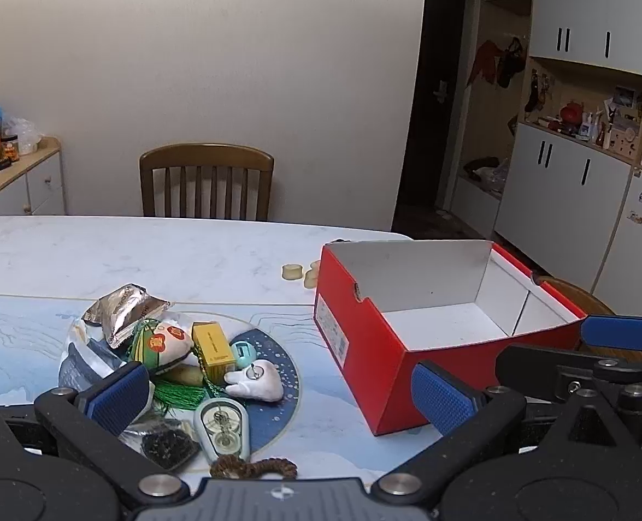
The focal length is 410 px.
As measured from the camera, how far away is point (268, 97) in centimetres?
135.4

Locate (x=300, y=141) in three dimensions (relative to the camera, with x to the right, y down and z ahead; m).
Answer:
(-0.072, -0.438, 1.463)

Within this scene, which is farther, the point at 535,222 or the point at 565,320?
the point at 535,222

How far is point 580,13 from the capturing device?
159.4 cm

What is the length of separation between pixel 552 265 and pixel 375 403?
2128mm

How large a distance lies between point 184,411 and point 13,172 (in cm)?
106.2

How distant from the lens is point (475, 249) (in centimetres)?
58.7

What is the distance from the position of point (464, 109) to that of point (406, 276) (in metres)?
2.825

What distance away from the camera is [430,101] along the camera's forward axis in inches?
121.02

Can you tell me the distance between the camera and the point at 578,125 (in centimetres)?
204.3

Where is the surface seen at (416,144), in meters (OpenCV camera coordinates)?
(0.804, -0.955, 3.241)

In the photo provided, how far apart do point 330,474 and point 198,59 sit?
1315 millimetres

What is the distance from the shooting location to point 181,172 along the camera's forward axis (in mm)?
1329

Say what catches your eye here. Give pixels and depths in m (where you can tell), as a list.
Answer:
- oval clear case (223, 427)
- red shoebox (367, 339): 0.378 m
- foil packet (127, 310)
- embroidered pouch (162, 345): 0.371 m
- yellow box (211, 348): 0.397 m
- brown bead bracelet (253, 467)

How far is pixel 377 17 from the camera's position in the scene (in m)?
1.315

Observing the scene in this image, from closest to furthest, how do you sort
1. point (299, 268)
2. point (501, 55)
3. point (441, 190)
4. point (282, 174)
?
point (299, 268)
point (282, 174)
point (501, 55)
point (441, 190)

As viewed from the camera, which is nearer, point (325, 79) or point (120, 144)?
point (120, 144)

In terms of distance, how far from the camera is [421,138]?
321.2 centimetres
